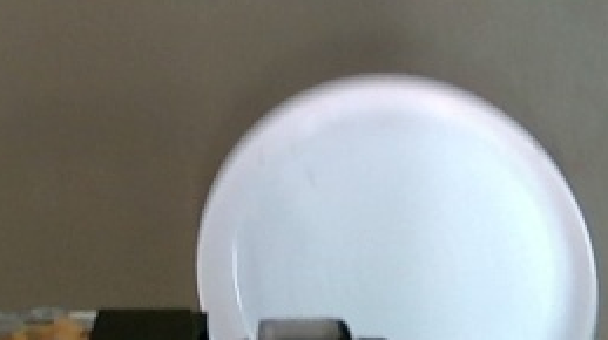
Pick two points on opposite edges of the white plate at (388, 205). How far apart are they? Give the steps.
Real span ~ 18.7 cm
Opposite edges: (220, 167), (596, 322)
Span in the image = sqrt((596 - 220)**2 + (322 - 167)**2) = 407 px
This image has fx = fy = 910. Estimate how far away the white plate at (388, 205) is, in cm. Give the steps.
Distance = focal length * real span / span in the image = 910 * 18.7 / 407 = 41.8 cm
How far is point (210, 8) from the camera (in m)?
0.479
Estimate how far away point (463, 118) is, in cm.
42.8
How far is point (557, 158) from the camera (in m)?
0.427
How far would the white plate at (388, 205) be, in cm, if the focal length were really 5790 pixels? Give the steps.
Distance = focal length * real span / span in the image = 5790 * 18.7 / 407 = 266.0 cm
